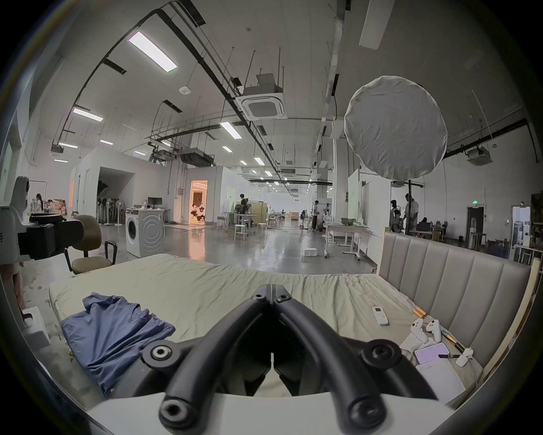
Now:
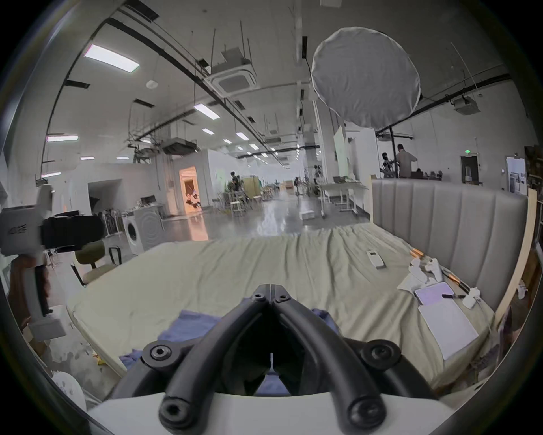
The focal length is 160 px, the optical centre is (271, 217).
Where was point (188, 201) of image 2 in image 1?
[193, 212]
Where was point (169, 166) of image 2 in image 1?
[182, 174]
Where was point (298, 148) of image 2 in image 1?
[310, 182]
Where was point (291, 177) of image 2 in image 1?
[298, 209]
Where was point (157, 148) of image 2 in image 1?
[175, 153]
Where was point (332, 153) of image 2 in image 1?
[343, 193]
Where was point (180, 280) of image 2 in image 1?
[177, 303]
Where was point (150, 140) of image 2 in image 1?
[170, 143]
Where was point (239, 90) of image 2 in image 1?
[267, 116]
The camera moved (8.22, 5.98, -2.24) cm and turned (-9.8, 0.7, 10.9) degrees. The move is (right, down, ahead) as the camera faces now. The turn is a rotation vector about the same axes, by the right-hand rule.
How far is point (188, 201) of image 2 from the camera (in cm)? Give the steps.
Match in image 1: (193, 212)
Lens distortion: too large to triangulate
Depth by eye ≈ 745.6 cm
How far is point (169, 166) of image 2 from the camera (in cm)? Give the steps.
Match in image 1: (182, 174)
Lens distortion: too large to triangulate
Depth by eye ≈ 697.0 cm
